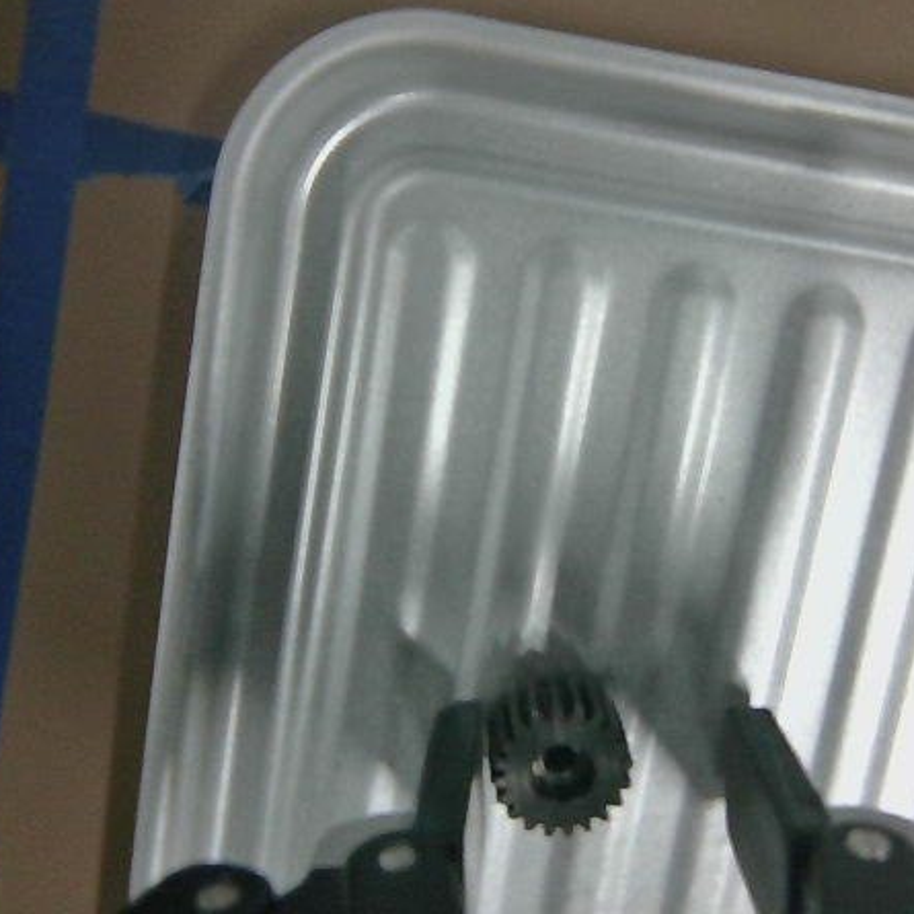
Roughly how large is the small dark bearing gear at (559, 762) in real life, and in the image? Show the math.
Actual size: about 2.6 cm
Endpoints: (533, 655), (576, 826)
Size in the image = sqrt((576 - 533)^2 + (826 - 655)^2) = 176 px
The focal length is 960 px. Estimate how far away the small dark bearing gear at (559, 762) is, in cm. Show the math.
Depth = focal length * actual size / size in the image = 960 * 2.6 / 176 = 14.2 cm
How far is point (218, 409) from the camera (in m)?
0.134
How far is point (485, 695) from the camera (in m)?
0.151
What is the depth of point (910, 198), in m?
0.144
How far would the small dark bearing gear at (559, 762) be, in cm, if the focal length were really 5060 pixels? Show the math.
Depth = focal length * actual size / size in the image = 5060 * 2.6 / 176 = 74.8 cm
